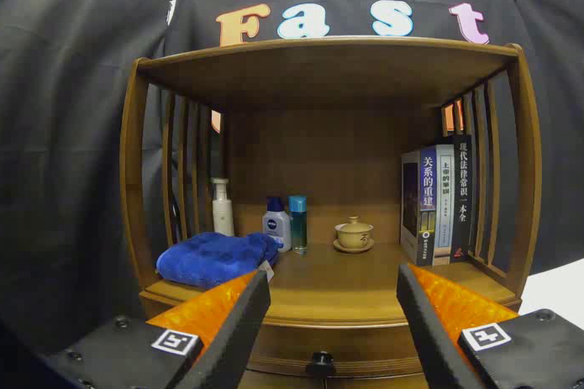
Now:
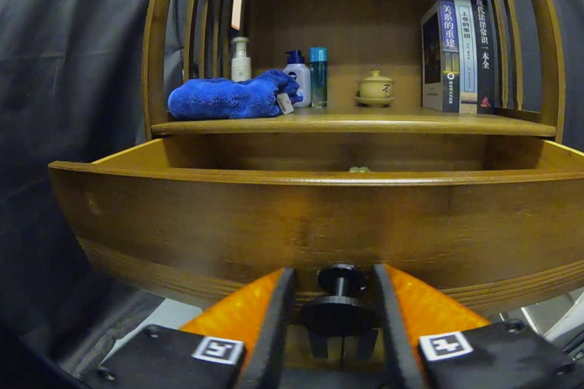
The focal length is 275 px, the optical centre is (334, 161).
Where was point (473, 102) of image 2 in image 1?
[446, 254]
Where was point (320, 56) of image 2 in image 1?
[299, 207]
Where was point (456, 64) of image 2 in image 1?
[432, 222]
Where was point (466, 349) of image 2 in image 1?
on the gripper
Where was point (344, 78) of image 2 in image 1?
[323, 219]
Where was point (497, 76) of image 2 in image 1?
[472, 222]
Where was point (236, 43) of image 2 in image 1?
[216, 184]
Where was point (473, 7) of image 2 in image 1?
[456, 154]
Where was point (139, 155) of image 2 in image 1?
hidden
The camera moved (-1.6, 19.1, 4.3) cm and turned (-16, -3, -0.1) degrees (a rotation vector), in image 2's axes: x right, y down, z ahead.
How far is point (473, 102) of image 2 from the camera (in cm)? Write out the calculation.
Same point in image 1: (446, 254)
Lens distortion: too large to triangulate
Depth ≈ 44.3 cm
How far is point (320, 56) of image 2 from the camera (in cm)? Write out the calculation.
Same point in image 1: (299, 207)
Lens distortion: too large to triangulate
Depth ≈ 53.0 cm
